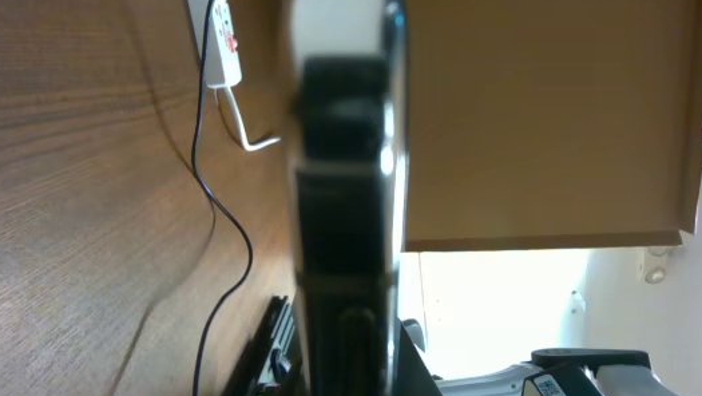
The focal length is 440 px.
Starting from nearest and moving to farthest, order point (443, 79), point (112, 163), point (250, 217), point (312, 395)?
point (312, 395), point (112, 163), point (250, 217), point (443, 79)

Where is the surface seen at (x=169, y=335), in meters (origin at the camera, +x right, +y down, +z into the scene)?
(-0.160, 0.121, 0.393)

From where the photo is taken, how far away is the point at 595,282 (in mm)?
2484

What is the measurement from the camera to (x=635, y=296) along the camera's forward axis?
96.76 inches

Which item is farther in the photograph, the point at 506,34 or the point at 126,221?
the point at 506,34

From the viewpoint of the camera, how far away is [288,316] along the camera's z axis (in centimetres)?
67.1

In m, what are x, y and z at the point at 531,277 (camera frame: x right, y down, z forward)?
(1.089, 0.478, 2.583)

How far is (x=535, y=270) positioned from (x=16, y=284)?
2.678 m

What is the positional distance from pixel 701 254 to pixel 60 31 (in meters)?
2.949

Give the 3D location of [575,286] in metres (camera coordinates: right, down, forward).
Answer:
(1.343, 0.530, 2.547)

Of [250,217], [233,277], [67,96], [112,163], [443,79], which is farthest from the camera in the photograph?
[443,79]

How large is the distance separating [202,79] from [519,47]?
0.589 metres

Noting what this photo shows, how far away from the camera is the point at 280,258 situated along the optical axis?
0.717 m

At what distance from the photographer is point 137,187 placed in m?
0.363

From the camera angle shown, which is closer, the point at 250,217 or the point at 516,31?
the point at 250,217

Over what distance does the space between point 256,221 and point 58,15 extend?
0.369 m

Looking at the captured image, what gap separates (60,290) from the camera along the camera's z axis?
11.03 inches

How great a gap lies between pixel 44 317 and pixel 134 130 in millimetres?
160

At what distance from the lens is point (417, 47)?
0.811 metres

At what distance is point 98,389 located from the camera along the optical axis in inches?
12.07

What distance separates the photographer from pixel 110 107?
0.337m

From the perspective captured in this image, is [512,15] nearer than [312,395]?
No

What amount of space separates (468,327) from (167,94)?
270.2cm
